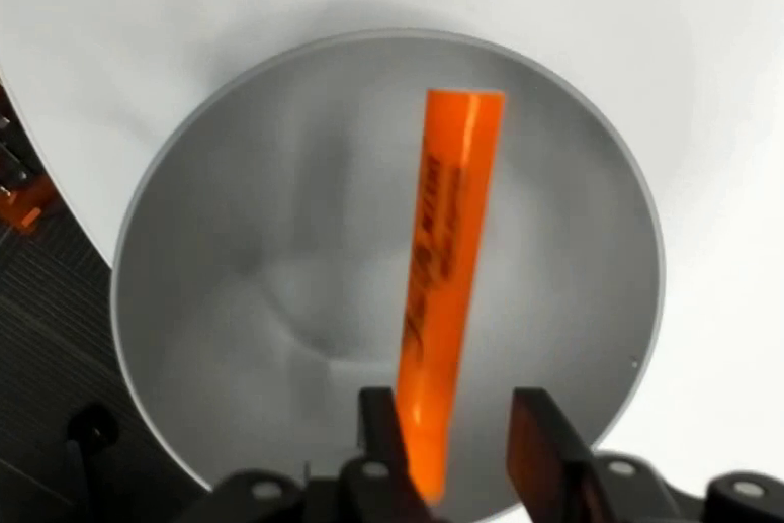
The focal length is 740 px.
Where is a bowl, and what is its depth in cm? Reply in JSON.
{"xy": [280, 243], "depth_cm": 28.4}
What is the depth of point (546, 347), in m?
0.28
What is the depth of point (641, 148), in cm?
27.2
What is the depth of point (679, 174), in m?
0.28
